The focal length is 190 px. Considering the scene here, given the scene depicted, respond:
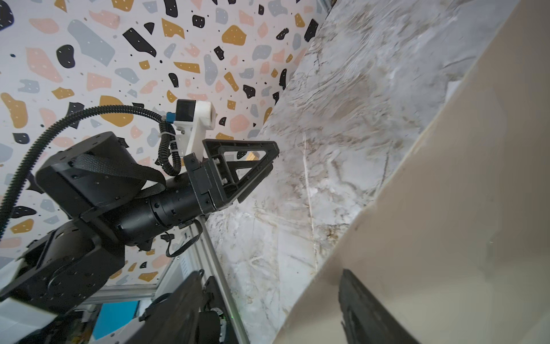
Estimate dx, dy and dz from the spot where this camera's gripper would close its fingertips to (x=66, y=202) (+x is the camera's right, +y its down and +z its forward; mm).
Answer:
(-193, -22, 88)

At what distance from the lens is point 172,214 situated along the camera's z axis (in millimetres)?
226

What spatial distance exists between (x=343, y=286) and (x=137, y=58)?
534mm

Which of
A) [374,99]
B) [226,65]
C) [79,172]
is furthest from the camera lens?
[226,65]

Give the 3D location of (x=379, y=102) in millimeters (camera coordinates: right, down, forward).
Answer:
(189, -111, 335)

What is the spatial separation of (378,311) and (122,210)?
257 millimetres

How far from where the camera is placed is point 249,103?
57.8cm

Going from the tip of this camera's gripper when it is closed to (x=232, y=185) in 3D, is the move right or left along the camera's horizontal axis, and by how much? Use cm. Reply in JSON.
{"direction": "left", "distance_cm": 4.0}

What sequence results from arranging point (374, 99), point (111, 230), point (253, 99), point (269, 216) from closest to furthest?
point (111, 230), point (374, 99), point (269, 216), point (253, 99)

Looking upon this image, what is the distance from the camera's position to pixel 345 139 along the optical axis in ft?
1.167

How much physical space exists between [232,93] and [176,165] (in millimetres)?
358

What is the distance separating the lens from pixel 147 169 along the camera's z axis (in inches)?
8.52

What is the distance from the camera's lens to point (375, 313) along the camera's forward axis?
0.218 feet

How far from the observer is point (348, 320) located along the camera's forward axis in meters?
0.084

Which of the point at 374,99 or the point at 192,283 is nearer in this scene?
the point at 192,283

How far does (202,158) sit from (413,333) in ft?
0.931

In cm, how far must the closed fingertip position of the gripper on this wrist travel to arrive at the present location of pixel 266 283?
31.6

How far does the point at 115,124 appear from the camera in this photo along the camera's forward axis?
1.449 feet

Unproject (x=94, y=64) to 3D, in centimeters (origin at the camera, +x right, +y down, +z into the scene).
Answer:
(-35.5, -20.0, 38.6)

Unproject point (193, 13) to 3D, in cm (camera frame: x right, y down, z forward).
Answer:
(-17.3, -32.7, 42.7)

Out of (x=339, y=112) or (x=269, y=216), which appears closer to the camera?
(x=339, y=112)

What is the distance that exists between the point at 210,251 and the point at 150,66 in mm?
444

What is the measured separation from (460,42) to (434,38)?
3.8 centimetres

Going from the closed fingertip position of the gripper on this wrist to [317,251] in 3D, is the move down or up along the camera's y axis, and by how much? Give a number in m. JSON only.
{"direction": "down", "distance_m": 0.076}

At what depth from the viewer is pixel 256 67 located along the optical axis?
1.786 feet

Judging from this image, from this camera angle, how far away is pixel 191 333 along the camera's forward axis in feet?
0.268

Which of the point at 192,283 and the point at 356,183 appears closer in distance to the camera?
the point at 192,283
